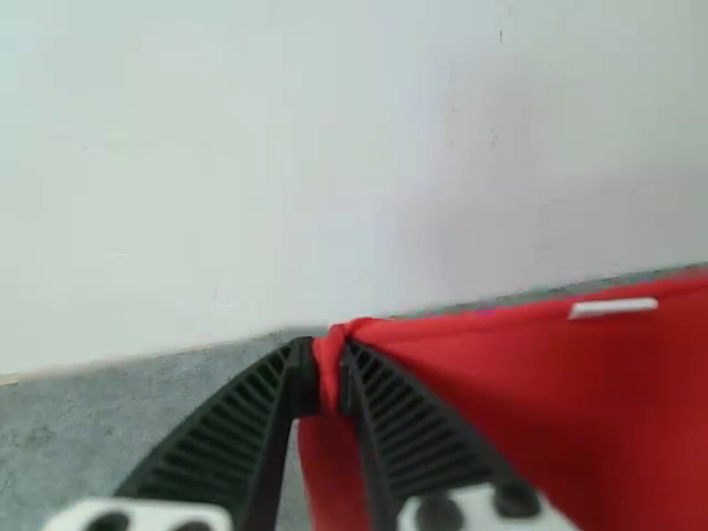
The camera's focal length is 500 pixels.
1. Tell me how far into the scene pixel (x=561, y=264) sits, measured from the camera. A rough figure will do.
28 cm
2. What's the range from the camera to pixel (x=297, y=177)? A rough figure will do.
31 cm
3. Pixel (x=297, y=177) from pixel (x=433, y=264), distance? A rough figure will do.
10 cm
4. What distance is pixel (x=685, y=236) from the camera at? A rough figure will do.
28 cm
5. How far does the camera sit from pixel (x=393, y=163)? A rough figure will do.
30 cm
6. Pixel (x=685, y=236) is how far from pixel (x=561, y=264)? A rough figure will do.
7 cm
